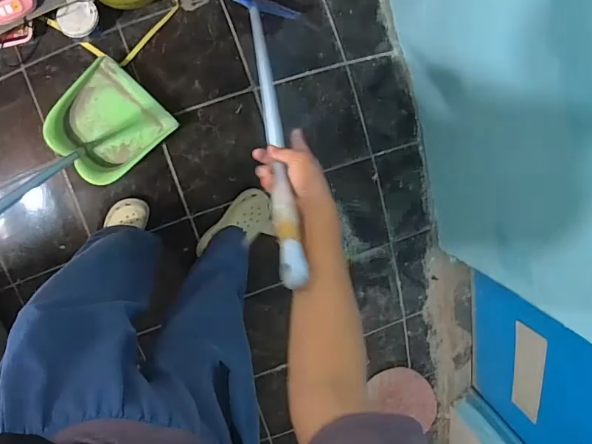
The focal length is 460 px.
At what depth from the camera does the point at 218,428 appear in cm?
49.5

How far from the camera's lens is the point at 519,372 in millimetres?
1344

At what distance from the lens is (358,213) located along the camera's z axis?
1468mm

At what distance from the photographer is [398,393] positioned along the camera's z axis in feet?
5.593

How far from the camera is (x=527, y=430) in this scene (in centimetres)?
129.1

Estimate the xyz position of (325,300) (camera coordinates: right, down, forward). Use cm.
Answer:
(3.2, 8.3, 48.1)

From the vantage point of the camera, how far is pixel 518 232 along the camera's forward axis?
1.083 metres

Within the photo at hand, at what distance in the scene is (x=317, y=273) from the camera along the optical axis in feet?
1.648

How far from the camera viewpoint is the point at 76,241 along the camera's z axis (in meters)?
1.215

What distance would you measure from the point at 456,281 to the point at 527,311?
0.368 m

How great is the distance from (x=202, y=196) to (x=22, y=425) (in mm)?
981

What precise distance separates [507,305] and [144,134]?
1.207 metres

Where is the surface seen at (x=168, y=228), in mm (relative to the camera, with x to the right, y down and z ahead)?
(-373, 18, 1302)

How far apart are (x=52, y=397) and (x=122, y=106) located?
2.890 feet

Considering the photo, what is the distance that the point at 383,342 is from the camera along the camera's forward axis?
1.610 metres

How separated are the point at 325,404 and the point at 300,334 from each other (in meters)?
0.084

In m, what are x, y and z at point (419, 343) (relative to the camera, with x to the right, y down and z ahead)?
(0.487, 0.445, 1.662)

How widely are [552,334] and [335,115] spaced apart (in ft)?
2.948
